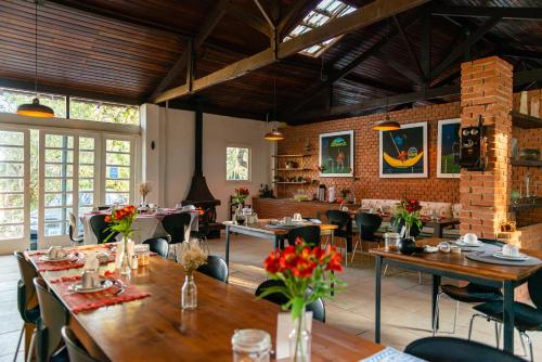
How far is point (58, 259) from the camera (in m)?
2.969
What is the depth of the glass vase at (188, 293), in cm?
192.6
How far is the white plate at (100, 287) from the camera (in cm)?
221.1
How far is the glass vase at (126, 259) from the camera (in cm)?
266.4
